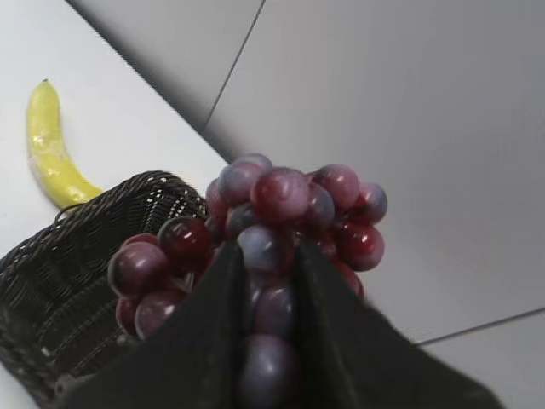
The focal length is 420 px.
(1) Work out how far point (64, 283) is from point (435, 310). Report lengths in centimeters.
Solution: 36.0
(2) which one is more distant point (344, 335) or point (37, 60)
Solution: point (37, 60)
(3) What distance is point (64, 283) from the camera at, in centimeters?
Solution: 35.8
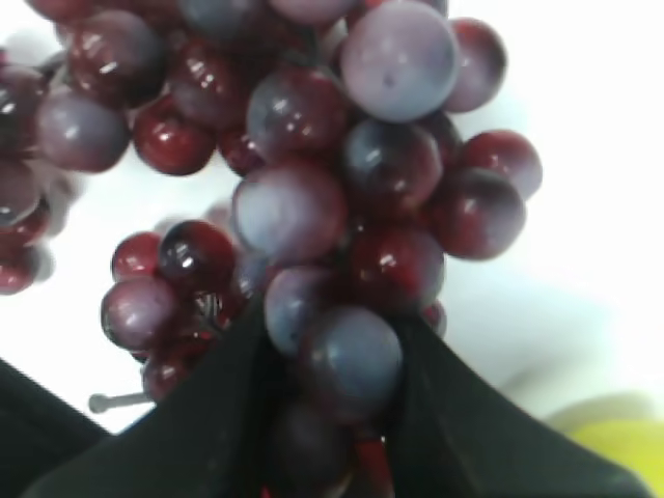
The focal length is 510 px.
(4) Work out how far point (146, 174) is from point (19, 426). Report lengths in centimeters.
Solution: 12.5
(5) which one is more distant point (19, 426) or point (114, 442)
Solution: point (19, 426)
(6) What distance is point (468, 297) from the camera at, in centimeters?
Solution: 15.5
